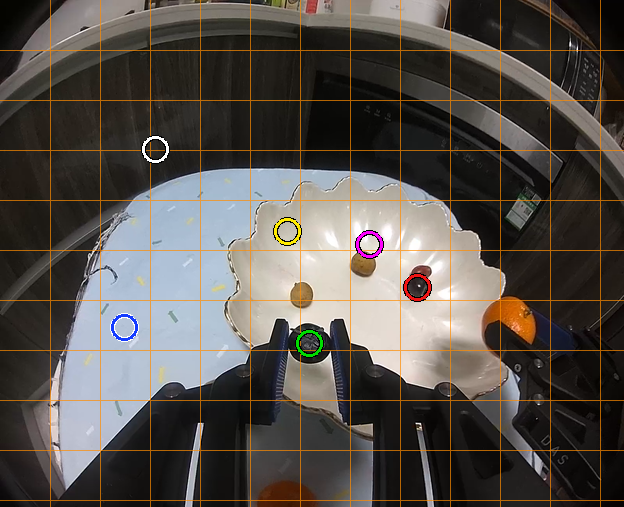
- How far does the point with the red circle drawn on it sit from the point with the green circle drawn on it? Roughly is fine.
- Roughly 0.18m.
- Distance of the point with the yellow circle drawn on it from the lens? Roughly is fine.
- Roughly 0.26m.
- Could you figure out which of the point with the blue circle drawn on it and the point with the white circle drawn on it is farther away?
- The point with the white circle drawn on it.
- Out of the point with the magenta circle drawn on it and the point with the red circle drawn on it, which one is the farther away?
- The point with the magenta circle drawn on it.
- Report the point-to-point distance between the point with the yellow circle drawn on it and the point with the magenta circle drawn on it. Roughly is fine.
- Roughly 0.11m.
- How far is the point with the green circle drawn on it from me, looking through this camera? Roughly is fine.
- Roughly 0.11m.
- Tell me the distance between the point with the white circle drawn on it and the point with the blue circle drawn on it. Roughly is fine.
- Roughly 0.38m.
